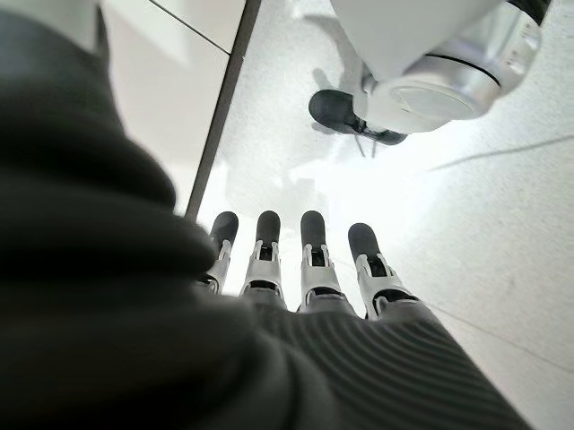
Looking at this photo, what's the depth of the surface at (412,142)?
I'd estimate 42.2 cm.

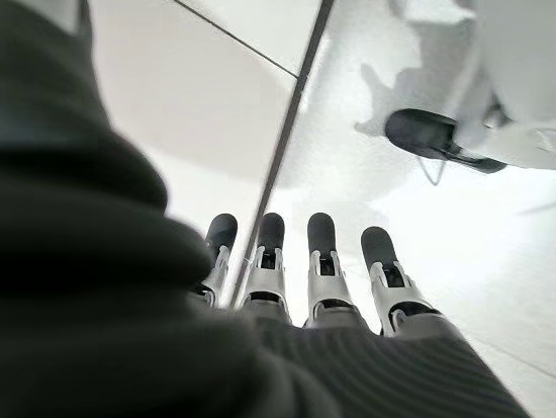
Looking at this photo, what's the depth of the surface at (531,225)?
I'd estimate 41.3 cm.

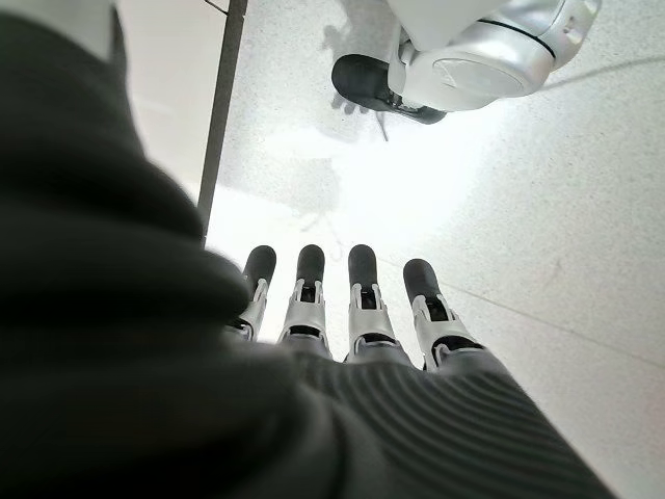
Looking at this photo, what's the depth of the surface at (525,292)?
I'd estimate 52.0 cm.

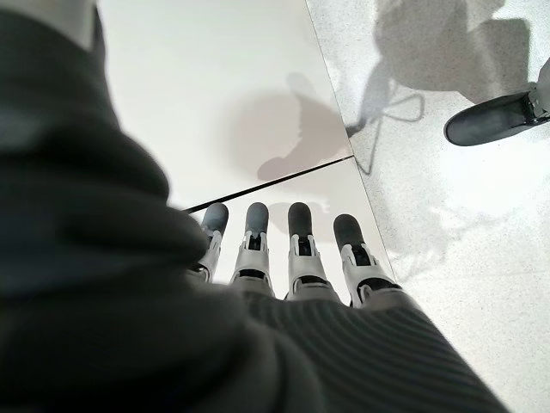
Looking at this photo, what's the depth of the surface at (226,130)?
I'd estimate 19.9 cm.

